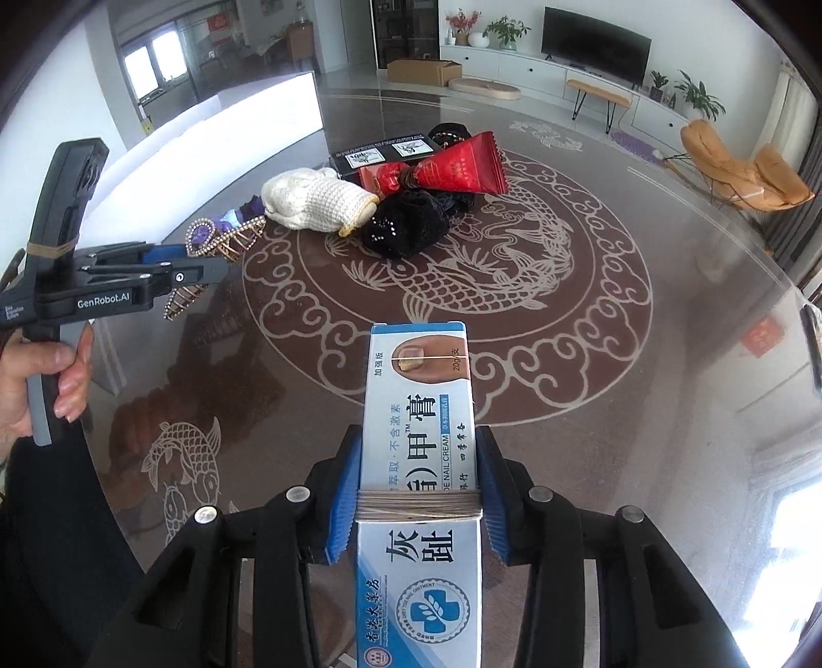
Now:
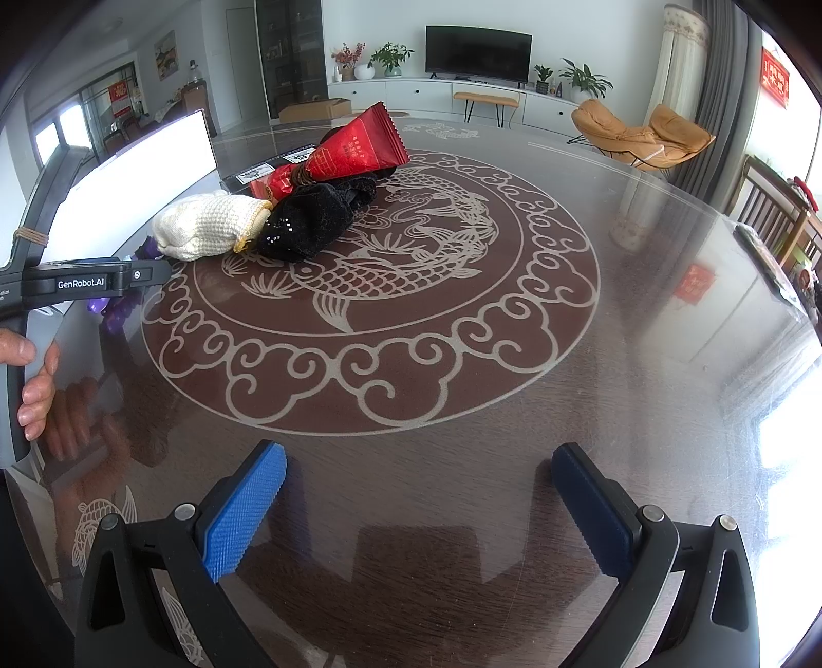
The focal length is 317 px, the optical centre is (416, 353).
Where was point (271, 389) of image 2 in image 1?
[356, 368]
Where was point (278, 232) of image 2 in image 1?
[382, 232]
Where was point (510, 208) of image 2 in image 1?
[591, 245]
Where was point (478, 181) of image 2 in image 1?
[569, 206]
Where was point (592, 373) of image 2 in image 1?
[606, 421]
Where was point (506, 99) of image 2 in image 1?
[619, 97]
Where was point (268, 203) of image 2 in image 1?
[376, 198]
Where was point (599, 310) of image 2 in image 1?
[635, 366]
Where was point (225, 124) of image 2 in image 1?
[330, 65]
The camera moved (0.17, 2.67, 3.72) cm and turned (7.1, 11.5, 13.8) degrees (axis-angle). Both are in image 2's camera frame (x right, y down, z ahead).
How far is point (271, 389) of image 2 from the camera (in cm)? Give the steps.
In image 1: (356, 368)
Lens distortion: too large to triangulate
Estimated depth ≈ 13.3 cm
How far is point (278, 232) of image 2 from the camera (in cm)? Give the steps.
In image 1: (382, 232)
Lens distortion: too large to triangulate
Estimated depth ≈ 16.1 cm
